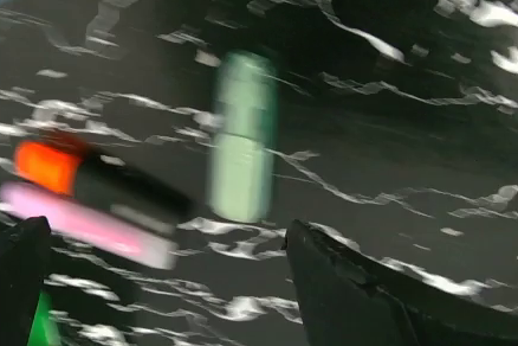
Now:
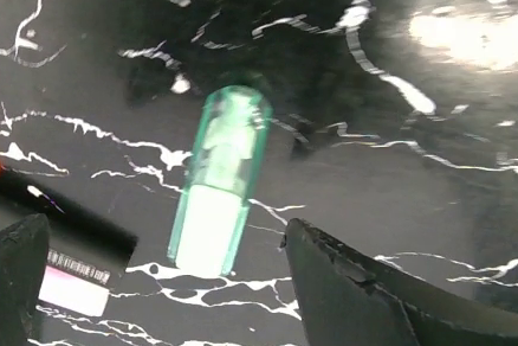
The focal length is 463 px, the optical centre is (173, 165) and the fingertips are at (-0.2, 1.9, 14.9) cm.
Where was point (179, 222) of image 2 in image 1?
[217, 177]
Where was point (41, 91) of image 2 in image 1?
[111, 76]
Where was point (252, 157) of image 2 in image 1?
[267, 112]
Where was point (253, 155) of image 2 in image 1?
[268, 111]
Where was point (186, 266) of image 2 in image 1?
[228, 217]
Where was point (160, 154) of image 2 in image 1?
[197, 118]
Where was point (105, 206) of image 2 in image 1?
[160, 167]
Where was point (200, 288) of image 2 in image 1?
[242, 239]
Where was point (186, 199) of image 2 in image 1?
[220, 155]
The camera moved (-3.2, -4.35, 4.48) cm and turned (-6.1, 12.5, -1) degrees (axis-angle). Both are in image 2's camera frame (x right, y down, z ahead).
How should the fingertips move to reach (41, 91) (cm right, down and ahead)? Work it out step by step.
In image 1: (111, 76)
Lens distortion: small
Corrected for the turn = (111, 76) rotated by (6.1, -12.5, 1) degrees = (2, 15)
Parallax in y = 15 - 91 = -76 px
Pixels from centre = 15 - 165 = -150 px
Depth = (focal length · move down - pixels from centre · move ahead) / parallax = (463 · (-4.35) - (-150) · 4.48) / (-76) = (-2014.05 - (-672)) / (-76) = -1342.05 / (-76) = 17.7 cm
Right of the camera = (x - centre x) · depth / focal length = (41 - 173) · 17.7 / 463 = -5.0 cm
Down from the camera = (y - centre y) · depth / focal length = (91 - 165) · 17.7 / 463 = -2.8 cm
From the fingertips = (right, down, depth) - fingertips = (-5.0, -2.8, 17.7) - (-0.2, 1.9, 14.9) = (-4.8, -4.7, 2.8) cm
Would the fingertips close on that exact spot? no
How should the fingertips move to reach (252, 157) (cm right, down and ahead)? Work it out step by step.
In image 1: (267, 112)
Lens distortion: small
Corrected for the turn = (267, 112) rotated by (6.1, -12.5, 1) degrees = (167, 63)
Parallax in y = 63 - 157 = -94 px
Pixels from centre = 63 - 165 = -102 px
Depth = (focal length · move down - pixels from centre · move ahead) / parallax = (463 · (-4.35) - (-102) · 4.48) / (-94) = (-2014.05 - (-456.96)) / (-94) = -1557.09 / (-94) = 16.6 cm
Right of the camera = (x - centre x) · depth / focal length = (252 - 173) · 16.6 / 463 = 2.8 cm
Down from the camera = (y - centre y) · depth / focal length = (157 - 165) · 16.6 / 463 = -0.3 cm
From the fingertips = (right, down, depth) - fingertips = (2.8, -0.3, 16.6) - (-0.2, 1.9, 14.9) = (3.0, -2.2, 1.7) cm
Would the fingertips close on that exact spot? no
